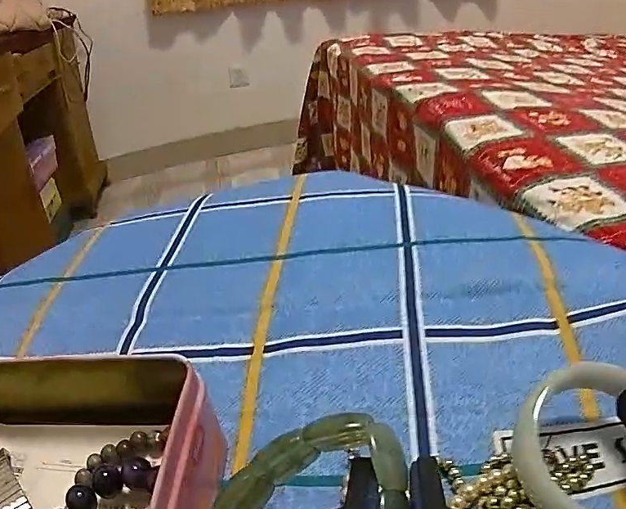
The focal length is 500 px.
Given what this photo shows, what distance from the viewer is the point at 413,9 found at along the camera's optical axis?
6.744ft

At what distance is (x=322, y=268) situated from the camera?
30.1 centimetres

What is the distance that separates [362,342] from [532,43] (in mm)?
1224

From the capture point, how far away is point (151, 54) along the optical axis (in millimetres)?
1960

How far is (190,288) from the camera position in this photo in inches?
11.87

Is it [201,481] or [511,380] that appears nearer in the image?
[201,481]

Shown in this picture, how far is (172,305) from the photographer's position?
0.289m

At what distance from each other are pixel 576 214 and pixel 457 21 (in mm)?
2071

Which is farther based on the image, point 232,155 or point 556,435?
point 232,155

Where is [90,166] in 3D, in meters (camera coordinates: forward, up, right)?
(1.919, 0.388, -0.920)

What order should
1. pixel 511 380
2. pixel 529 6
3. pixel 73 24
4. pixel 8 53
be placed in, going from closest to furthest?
pixel 511 380 → pixel 8 53 → pixel 73 24 → pixel 529 6

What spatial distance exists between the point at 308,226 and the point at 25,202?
116.1 cm

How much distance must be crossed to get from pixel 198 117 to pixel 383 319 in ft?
6.832

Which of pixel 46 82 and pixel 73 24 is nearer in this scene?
pixel 46 82

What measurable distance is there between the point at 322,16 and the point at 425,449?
7.042 feet

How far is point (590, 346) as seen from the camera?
217 mm

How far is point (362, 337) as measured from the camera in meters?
0.249

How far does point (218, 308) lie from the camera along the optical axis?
0.283 meters

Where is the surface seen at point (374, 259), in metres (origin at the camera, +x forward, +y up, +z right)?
(0.300, -0.003, 0.037)

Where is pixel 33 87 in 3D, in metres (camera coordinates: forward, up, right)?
(1.371, 0.560, -0.897)

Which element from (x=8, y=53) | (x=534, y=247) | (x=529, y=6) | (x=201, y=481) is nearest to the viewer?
(x=201, y=481)

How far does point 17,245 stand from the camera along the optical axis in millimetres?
1133

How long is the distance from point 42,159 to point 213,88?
889mm
